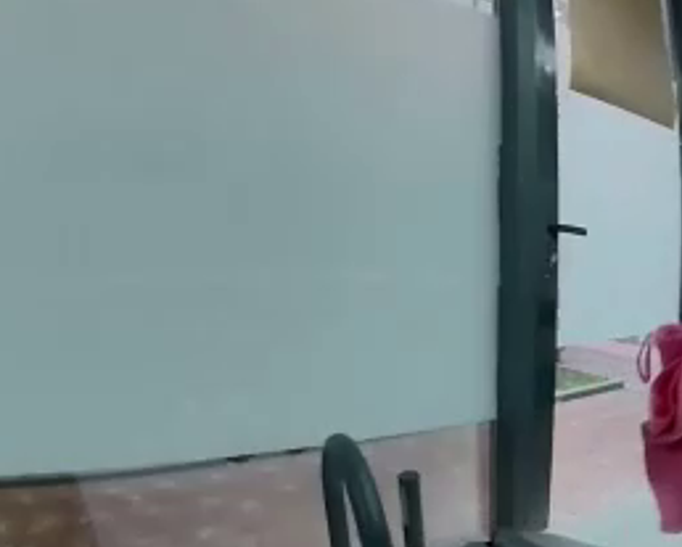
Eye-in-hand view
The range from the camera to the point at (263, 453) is 88.9 cm.
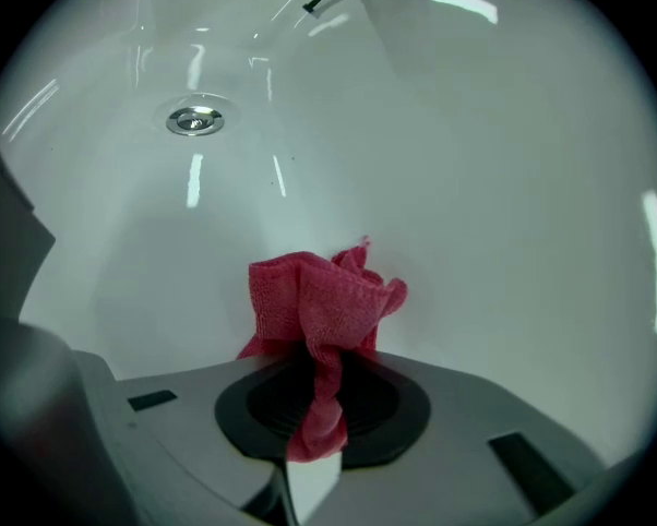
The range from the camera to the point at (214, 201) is 13.1 cm.
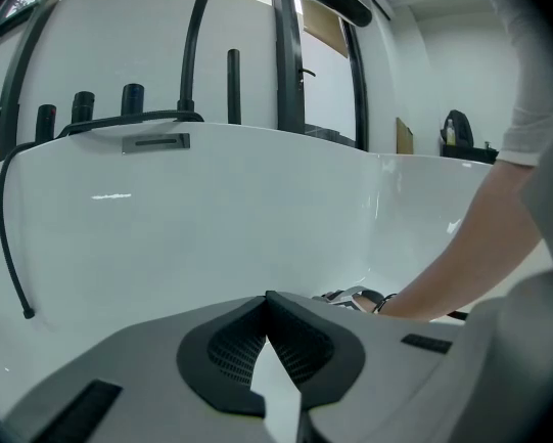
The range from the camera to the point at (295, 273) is 39.1 cm.
